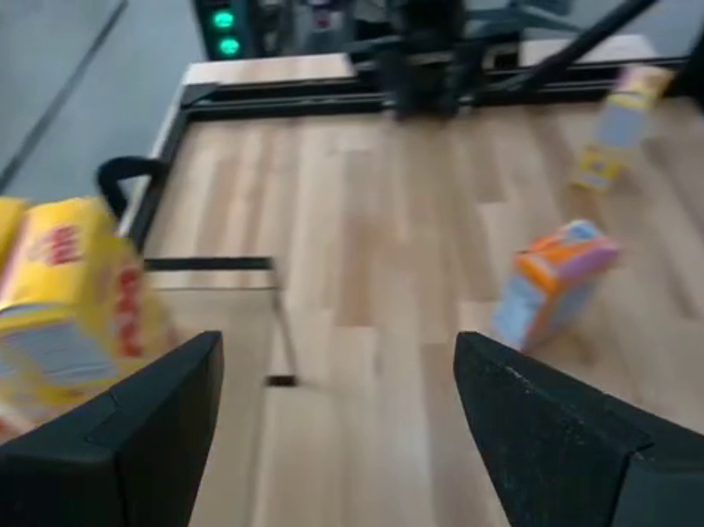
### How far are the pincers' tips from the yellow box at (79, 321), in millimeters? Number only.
140

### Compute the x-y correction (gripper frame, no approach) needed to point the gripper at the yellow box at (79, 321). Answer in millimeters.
left by 104, down by 34

